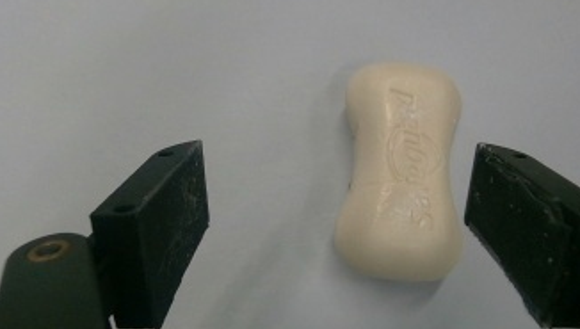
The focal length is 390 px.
The camera is separated from the soap at (401,171) by 5.8 in.
Between the spot at pixel (536,198) and the spot at pixel (96,75), the more distant from the lens is the spot at pixel (96,75).
Of the spot at pixel (324,134) and the spot at pixel (171,150), the lower depth value goes to the spot at pixel (171,150).
The spot at pixel (24,178) lies at roughly 6.9 in from the camera.
Straight-line distance, the spot at pixel (96,75) to the soap at (401,171): 5.9 in.
A straight line from the spot at pixel (536,198) to the spot at pixel (171,150) would be 3.4 in long.
